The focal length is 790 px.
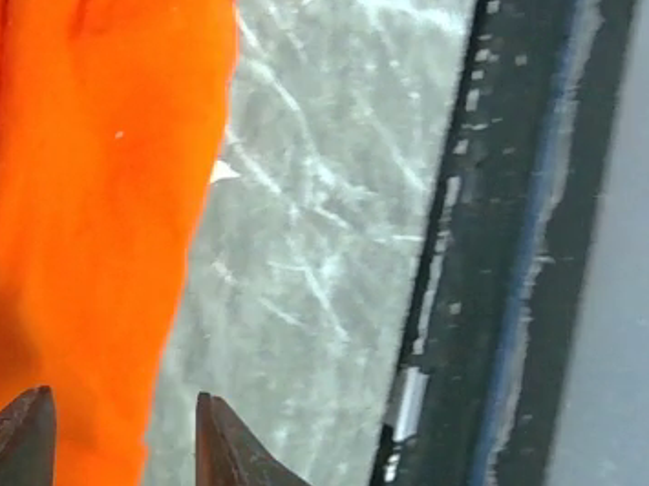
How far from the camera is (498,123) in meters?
0.38

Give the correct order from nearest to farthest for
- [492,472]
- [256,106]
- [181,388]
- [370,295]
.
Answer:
[181,388]
[256,106]
[370,295]
[492,472]

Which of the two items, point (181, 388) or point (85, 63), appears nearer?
point (85, 63)

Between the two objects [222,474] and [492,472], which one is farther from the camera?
[492,472]

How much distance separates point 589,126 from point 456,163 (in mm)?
104

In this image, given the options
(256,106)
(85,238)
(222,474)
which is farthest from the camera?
(256,106)

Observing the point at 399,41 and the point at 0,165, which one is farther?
the point at 399,41

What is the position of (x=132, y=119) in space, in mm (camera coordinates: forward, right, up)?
(203, -50, 32)

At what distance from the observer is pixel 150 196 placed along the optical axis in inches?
8.12

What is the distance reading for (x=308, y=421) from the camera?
0.29m

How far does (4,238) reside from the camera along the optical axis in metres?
0.17

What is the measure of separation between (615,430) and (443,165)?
204 millimetres

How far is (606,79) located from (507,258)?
117 millimetres

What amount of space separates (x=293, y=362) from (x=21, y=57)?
15.1cm

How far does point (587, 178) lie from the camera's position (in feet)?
1.40

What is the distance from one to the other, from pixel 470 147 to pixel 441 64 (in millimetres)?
38

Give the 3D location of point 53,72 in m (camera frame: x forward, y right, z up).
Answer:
(0.183, -0.064, 0.041)

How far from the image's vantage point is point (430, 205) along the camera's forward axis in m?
0.34

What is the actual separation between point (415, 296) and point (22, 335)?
197 mm

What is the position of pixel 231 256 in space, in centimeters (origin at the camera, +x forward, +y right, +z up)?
(26.5, -3.2, -0.5)

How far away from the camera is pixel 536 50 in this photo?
397mm

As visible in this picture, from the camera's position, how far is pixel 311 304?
29.4 centimetres

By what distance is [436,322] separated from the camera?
34.7cm
